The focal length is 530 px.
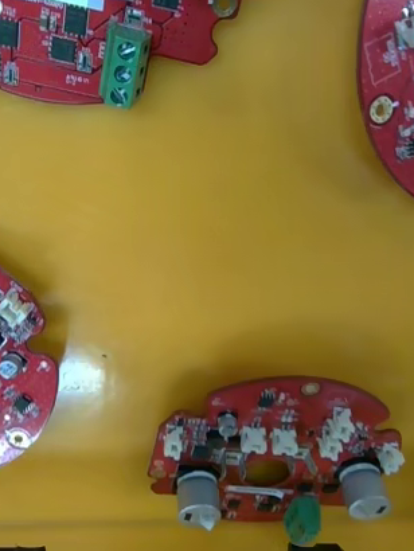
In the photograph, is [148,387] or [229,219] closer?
[229,219]

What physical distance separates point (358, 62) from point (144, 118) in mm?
56

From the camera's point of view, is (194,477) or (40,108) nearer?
(40,108)

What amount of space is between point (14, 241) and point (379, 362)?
131mm

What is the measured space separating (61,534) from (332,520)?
11.7 cm

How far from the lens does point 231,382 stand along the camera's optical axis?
0.617ft

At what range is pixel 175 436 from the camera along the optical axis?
0.581ft

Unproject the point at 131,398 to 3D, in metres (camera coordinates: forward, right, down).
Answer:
(0.186, -0.027, 0.044)

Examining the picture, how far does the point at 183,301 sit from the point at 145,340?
0.019 metres

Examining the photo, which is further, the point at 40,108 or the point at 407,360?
the point at 407,360

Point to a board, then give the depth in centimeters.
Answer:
(277,468), 20.5 centimeters

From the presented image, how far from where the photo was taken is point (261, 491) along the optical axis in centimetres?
20.8

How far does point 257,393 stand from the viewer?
173mm

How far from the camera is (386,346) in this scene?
7.42 inches

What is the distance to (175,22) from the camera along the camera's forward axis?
13.1cm

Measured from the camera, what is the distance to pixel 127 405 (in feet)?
0.616

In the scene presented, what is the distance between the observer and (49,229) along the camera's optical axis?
156 millimetres

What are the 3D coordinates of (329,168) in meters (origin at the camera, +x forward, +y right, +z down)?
(0.157, 0.035, -0.030)
